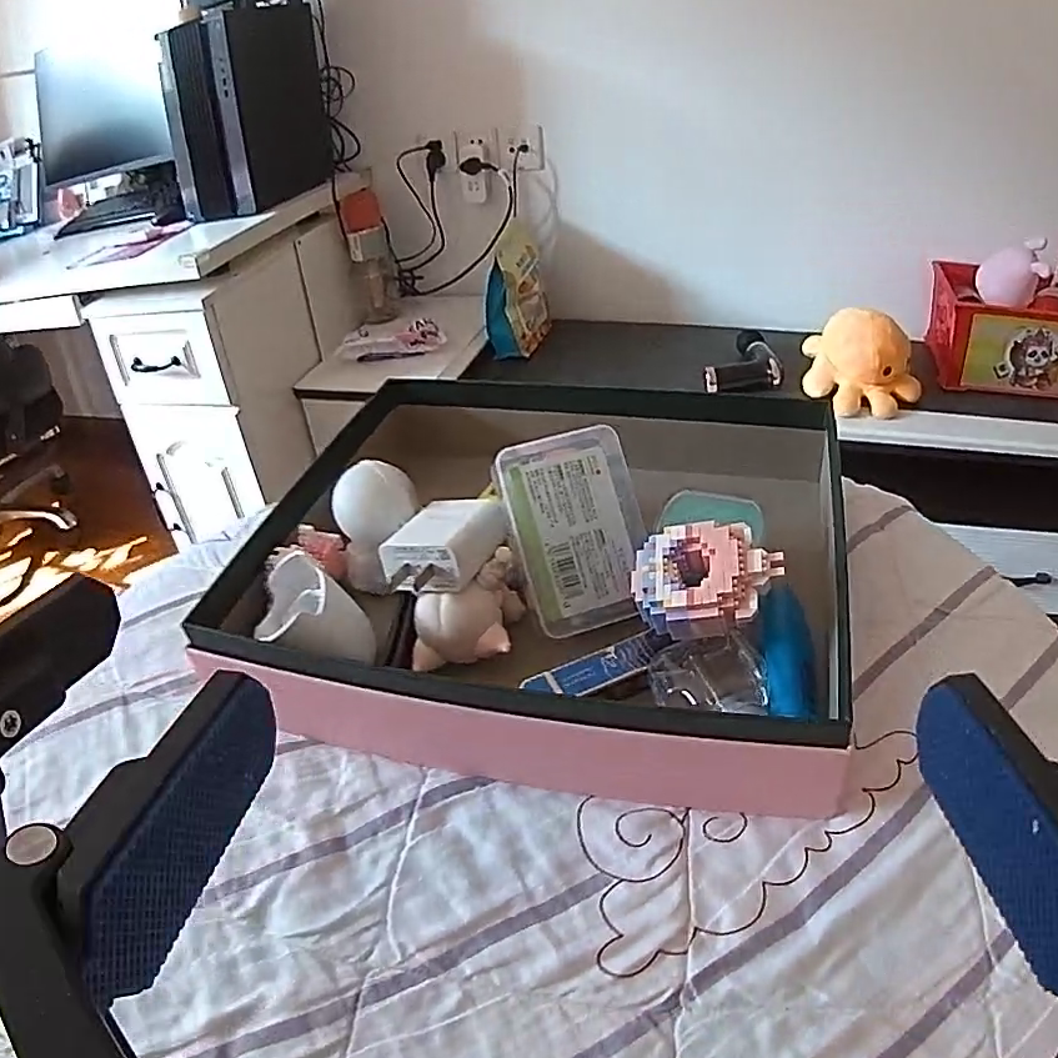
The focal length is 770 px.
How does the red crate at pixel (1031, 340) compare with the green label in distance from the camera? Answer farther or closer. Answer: Farther
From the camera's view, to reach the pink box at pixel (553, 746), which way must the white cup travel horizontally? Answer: Right
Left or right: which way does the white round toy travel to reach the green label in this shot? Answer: Right
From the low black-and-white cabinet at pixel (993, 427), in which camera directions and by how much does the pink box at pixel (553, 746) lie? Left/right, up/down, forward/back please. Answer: 644 mm left, then 161 mm down, then 813 mm back
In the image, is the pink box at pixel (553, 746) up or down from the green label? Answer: Down
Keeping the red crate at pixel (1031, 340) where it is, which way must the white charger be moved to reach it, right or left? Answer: Right
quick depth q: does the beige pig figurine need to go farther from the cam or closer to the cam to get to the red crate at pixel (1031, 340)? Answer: Farther
